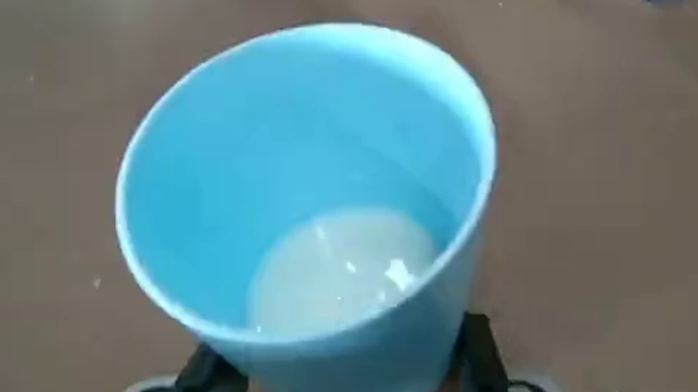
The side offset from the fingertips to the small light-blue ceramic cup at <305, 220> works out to 1.5 cm left.
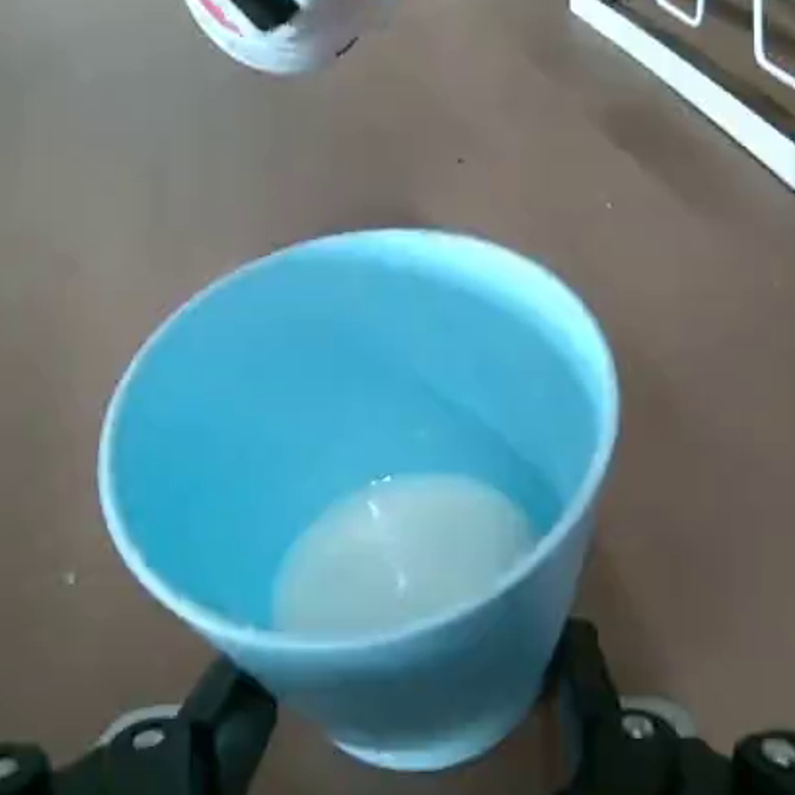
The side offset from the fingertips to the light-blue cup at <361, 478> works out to 1.3 cm left.
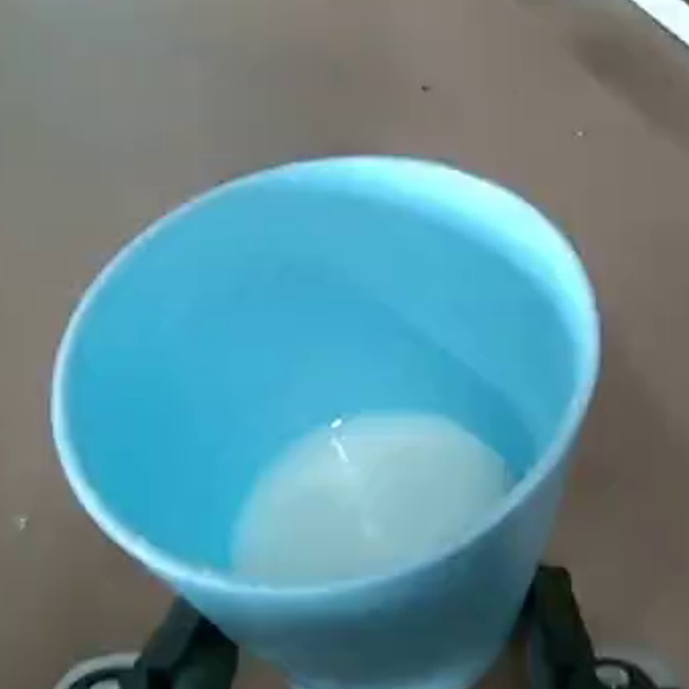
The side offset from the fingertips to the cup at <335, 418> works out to 1.1 cm left.
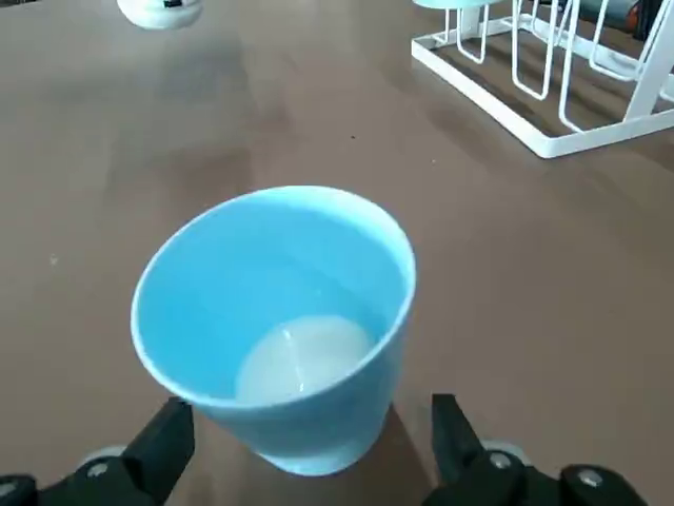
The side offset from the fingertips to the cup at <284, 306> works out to 1.3 cm left.
